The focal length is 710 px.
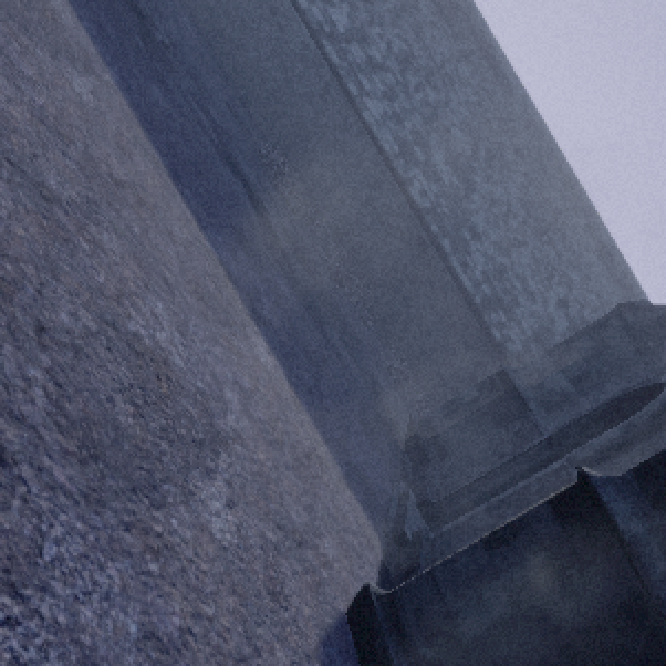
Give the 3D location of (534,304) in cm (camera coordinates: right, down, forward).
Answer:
(653, -96, 2204)

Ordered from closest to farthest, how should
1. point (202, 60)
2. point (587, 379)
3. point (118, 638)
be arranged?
1. point (118, 638)
2. point (587, 379)
3. point (202, 60)

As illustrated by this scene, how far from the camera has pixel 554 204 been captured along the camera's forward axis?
24858 millimetres

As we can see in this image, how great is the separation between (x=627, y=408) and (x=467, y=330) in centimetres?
1087

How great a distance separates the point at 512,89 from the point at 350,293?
12.8 m

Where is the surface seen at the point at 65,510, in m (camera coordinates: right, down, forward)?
(-1.22, 0.81, 3.68)

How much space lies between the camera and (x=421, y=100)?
22.5 m

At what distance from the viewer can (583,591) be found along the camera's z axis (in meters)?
5.58

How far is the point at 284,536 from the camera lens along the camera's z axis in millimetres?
5968

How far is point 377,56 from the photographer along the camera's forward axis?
22046 mm

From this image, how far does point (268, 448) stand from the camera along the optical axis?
6.77 metres

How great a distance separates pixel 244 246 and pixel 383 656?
6301mm

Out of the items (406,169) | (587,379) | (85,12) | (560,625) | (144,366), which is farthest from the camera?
(406,169)

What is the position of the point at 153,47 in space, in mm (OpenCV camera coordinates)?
(-2974, -4913, 12366)

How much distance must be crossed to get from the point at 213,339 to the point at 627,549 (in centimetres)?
409

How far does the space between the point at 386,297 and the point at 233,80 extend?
26.1 ft

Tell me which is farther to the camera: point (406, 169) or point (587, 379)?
point (406, 169)

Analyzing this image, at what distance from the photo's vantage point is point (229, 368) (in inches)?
274

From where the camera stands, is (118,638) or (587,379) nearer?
(118,638)

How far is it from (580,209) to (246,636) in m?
24.5

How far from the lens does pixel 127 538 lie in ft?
13.1

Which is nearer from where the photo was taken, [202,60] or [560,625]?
[560,625]

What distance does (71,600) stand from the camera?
134 inches
